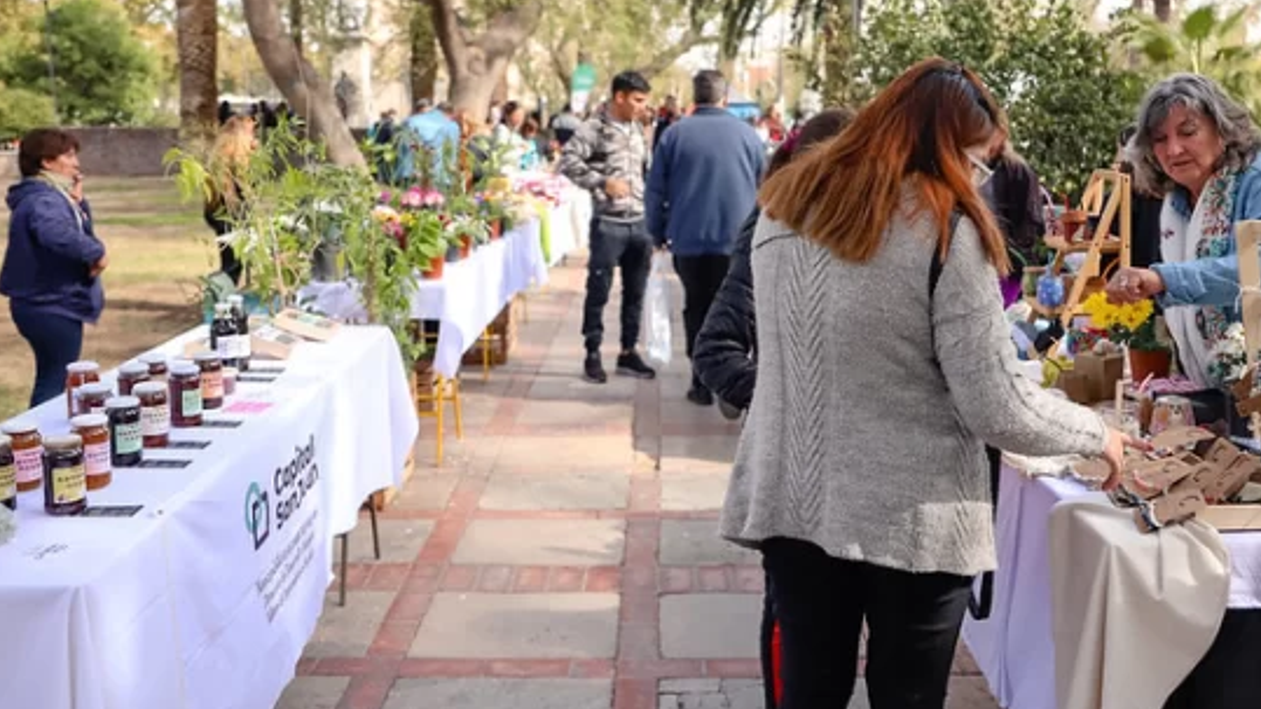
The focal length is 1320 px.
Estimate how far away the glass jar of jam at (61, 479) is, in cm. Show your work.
Opposite edges: (62, 435), (65, 515)
Physical size ≈ 17.1 cm
Size in pixels = sqrt((65 - 62)^2 + (515 - 435)^2) = 80 px
Depth = focal length * physical size / size in pixels = 1320 * 17.1 / 80 = 282.2 cm
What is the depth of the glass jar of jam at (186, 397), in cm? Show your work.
Opposite edges: (184, 360), (187, 427)
Physical size ≈ 17.9 cm
Size in pixels = sqrt((187 - 184)^2 + (427 - 360)^2) = 67 px
Depth = focal length * physical size / size in pixels = 1320 * 17.9 / 67 = 352.7 cm
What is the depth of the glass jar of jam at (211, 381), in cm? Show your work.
Opposite edges: (207, 353), (216, 408)
Physical size ≈ 15.7 cm
Size in pixels = sqrt((216 - 207)^2 + (408 - 353)^2) = 56 px
Depth = focal length * physical size / size in pixels = 1320 * 15.7 / 56 = 370.1 cm
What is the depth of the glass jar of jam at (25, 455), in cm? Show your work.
Opposite edges: (19, 418), (36, 489)
Physical size ≈ 16.1 cm
Size in pixels = sqrt((36 - 19)^2 + (489 - 418)^2) = 73 px
Depth = focal length * physical size / size in pixels = 1320 * 16.1 / 73 = 291.1 cm
